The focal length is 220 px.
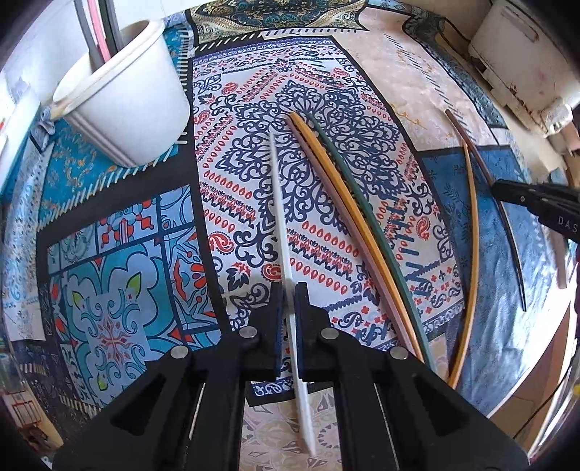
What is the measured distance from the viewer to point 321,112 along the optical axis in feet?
0.528

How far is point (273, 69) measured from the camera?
173 millimetres

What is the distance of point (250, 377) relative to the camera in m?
0.065

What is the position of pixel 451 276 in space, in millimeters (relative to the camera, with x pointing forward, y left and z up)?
(134, -121, -32)

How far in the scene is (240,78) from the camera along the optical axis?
0.169m

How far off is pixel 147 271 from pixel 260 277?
0.079 m

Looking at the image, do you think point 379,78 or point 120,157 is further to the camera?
point 379,78

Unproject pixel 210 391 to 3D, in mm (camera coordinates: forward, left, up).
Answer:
(49, 23, -45)

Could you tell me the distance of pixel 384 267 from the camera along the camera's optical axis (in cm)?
12.9

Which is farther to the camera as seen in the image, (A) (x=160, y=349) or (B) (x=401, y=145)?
(B) (x=401, y=145)

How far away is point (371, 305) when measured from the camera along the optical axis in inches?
5.06

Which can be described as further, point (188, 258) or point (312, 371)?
point (188, 258)

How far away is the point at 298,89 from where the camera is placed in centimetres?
16.7

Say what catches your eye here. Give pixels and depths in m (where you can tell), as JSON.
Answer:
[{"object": "white appliance", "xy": [522, 62]}, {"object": "white cup", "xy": [127, 98], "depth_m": 0.085}, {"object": "patchwork tablecloth", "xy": [145, 232], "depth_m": 0.133}, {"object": "white chopstick", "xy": [280, 219], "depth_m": 0.138}]

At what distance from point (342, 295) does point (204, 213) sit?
0.333 feet

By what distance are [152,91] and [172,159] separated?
2.31 inches

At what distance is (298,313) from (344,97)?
6.91 inches

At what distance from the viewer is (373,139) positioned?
0.157 m
